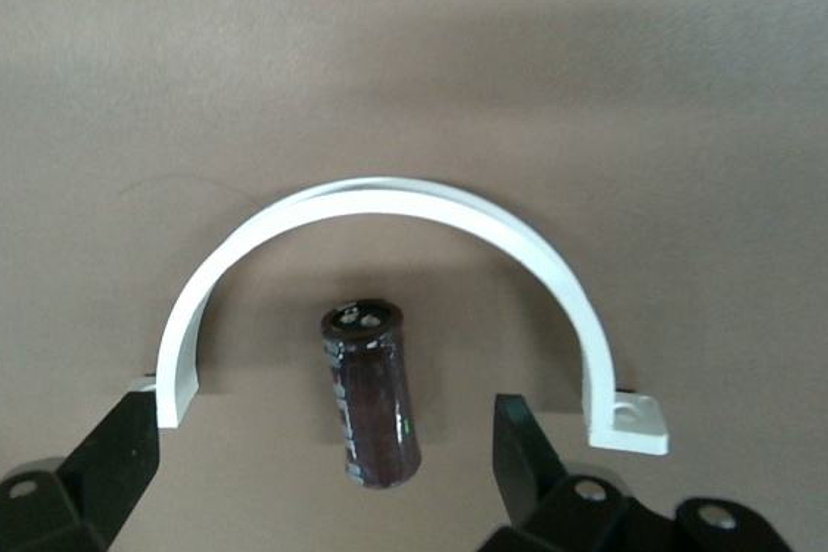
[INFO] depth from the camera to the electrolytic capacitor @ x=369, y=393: 19.5 centimeters.
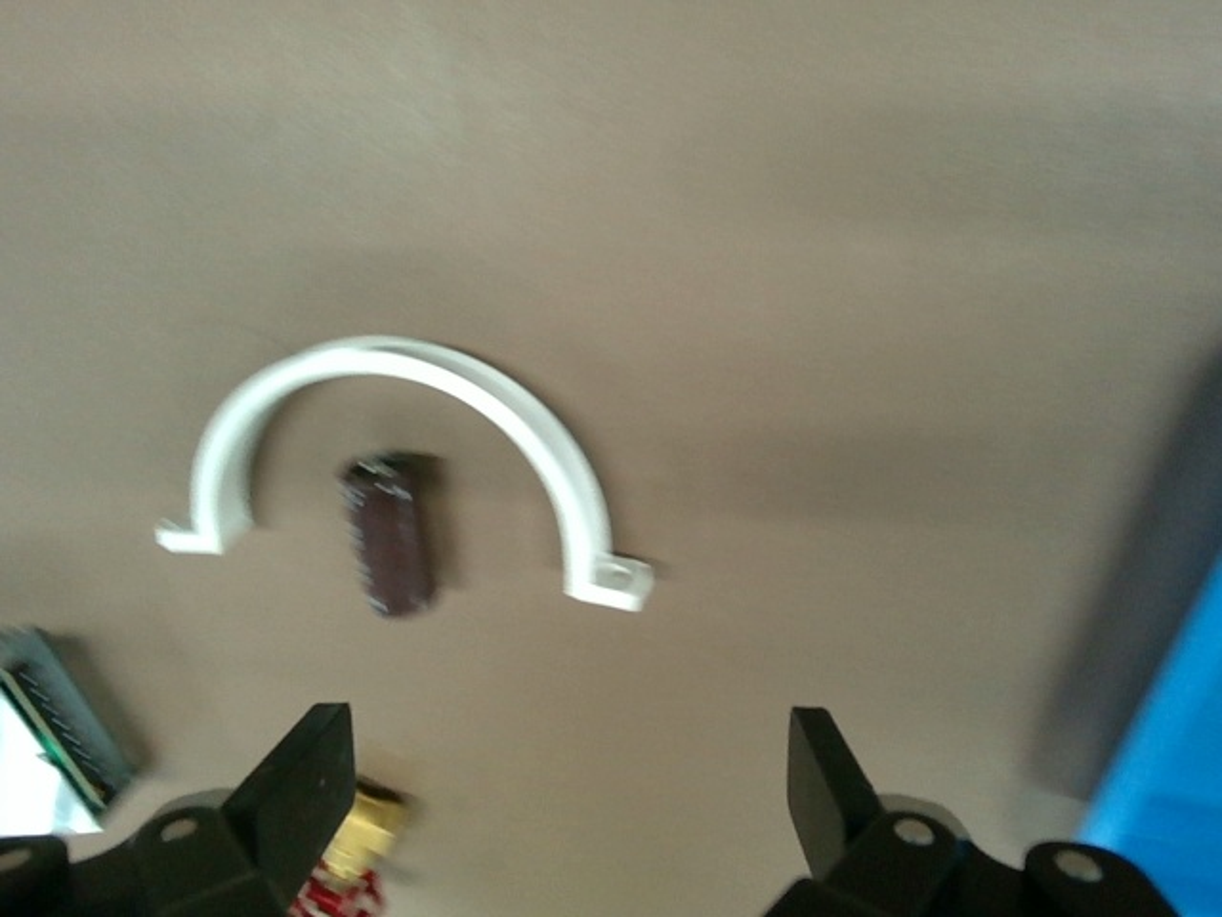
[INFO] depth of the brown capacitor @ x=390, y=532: 28.3 centimeters.
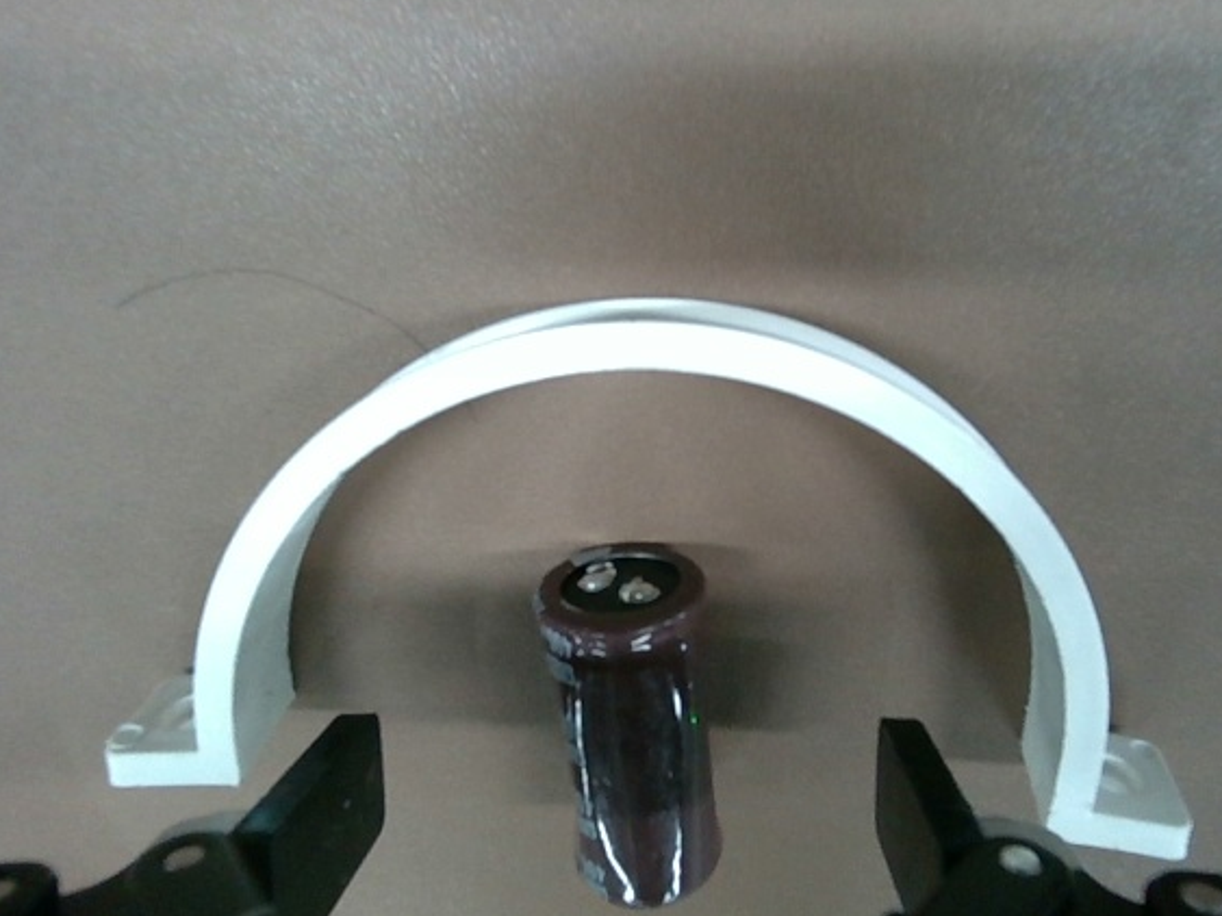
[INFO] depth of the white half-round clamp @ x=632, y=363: 12.3 centimeters.
